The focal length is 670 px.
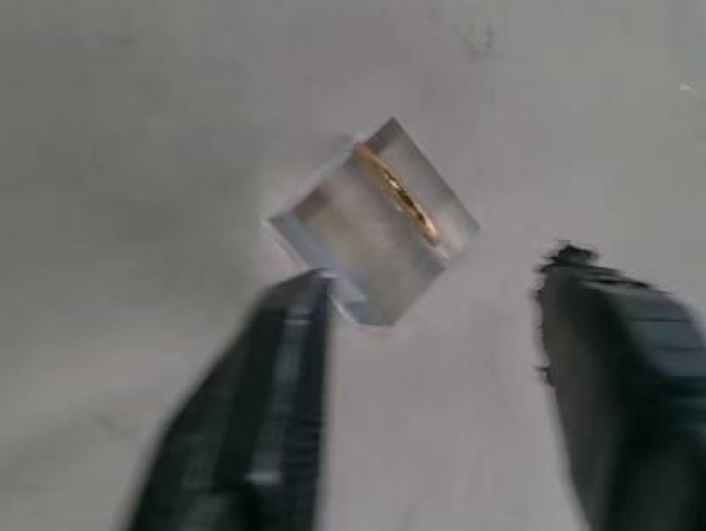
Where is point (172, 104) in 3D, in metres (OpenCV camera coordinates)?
(-0.034, -0.031, 0.129)

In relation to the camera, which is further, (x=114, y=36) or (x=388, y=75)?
(x=388, y=75)

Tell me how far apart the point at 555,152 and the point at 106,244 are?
0.114 meters

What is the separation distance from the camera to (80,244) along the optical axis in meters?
0.118

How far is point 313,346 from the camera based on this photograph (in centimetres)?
8.2

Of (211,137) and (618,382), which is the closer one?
(618,382)

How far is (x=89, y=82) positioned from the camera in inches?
4.77

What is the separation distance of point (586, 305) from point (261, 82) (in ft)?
0.277

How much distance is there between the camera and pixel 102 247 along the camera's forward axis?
0.392 feet

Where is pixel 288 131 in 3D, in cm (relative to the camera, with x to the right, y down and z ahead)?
(-1.3, -2.8, 14.1)

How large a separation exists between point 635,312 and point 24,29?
0.352ft

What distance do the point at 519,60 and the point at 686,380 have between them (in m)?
0.125

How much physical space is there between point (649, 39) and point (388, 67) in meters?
0.097

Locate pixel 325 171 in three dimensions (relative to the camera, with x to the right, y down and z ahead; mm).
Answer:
(-6, -20, 145)

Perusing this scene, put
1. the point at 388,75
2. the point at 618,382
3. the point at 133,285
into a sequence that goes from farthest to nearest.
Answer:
the point at 388,75
the point at 133,285
the point at 618,382

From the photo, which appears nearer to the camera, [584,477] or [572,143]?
[584,477]

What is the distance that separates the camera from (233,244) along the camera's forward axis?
0.134 m

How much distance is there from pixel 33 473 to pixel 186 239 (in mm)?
46

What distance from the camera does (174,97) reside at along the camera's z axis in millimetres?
129

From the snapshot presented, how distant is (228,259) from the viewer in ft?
0.436

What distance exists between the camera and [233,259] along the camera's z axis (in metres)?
0.134

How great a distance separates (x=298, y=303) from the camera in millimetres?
84

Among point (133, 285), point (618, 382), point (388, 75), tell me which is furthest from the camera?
point (388, 75)
